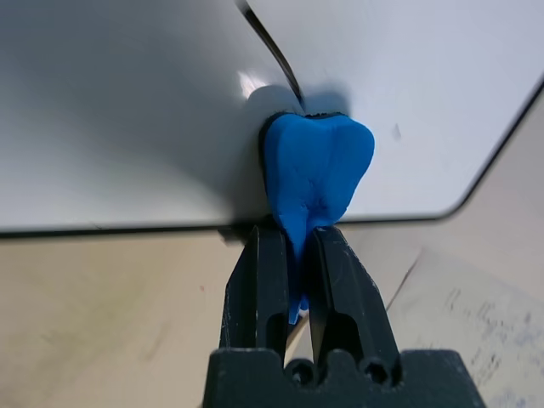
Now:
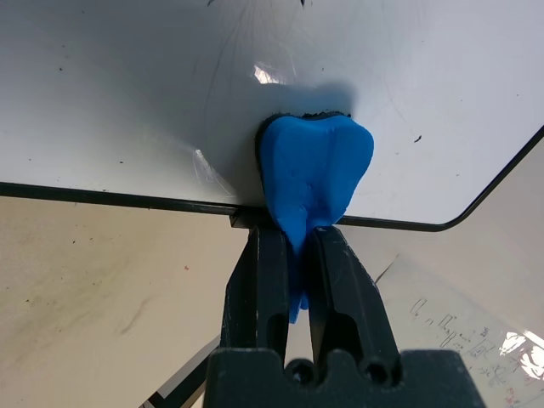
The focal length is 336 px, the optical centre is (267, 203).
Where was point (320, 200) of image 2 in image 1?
moved
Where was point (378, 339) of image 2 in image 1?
on the gripper
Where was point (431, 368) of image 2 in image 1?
on the gripper
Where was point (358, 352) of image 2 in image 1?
on the gripper
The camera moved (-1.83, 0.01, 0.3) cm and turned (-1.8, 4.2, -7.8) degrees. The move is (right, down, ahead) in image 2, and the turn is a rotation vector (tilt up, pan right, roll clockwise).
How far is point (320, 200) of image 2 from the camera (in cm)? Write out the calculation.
Match in image 1: it moved, so can't triangulate
Depth ≈ 10.8 cm
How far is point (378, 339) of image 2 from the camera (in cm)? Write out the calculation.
Match in image 1: it moves with the camera, so can't triangulate
Depth ≈ 7.5 cm
